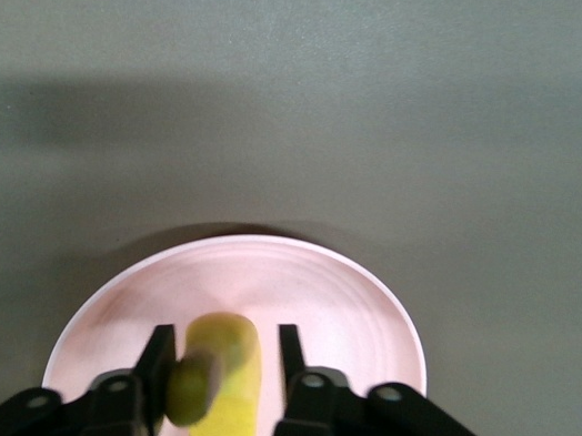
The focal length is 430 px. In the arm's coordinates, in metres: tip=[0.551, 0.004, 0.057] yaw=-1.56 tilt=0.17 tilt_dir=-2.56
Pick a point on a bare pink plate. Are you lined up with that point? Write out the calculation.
Bare pink plate: pixel (270, 280)
Spot straight below the gripper: (226, 350)
Gap right in the picture ≈ 0.024 m
Gap up in the picture ≈ 0.001 m
Picture right, in the arm's axes = (cos(yaw), sin(yaw)) = (cos(-1.56), sin(-1.56)) = (0.011, -1.000)
Picture up, in the arm's axes = (-sin(yaw), cos(yaw)) = (1.000, 0.011)
Move = gap right · picture right + gap up · picture up = 0.024 · (0.011, -1.000) + 0.001 · (1.000, 0.011) = (0.001, -0.024) m
Target = tip + move = (0.551, 0.004) + (0.001, -0.024) = (0.552, -0.020) m
Distance to move = √(0.001² + (-0.024)²) = 0.024 m
Lined up (within 0.02 m)? 0.024 ≥ 0.02, so no
